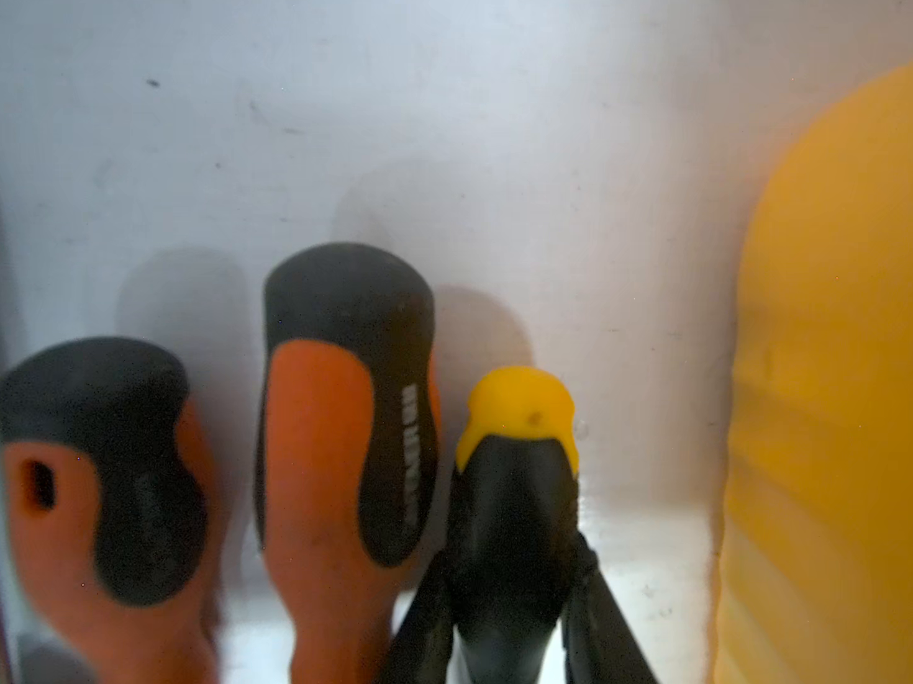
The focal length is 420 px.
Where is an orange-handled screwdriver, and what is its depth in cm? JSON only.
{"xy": [351, 405], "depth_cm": 5.9}
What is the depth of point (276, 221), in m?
0.079
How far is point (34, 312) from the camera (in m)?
0.075
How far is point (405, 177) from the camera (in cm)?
8.1
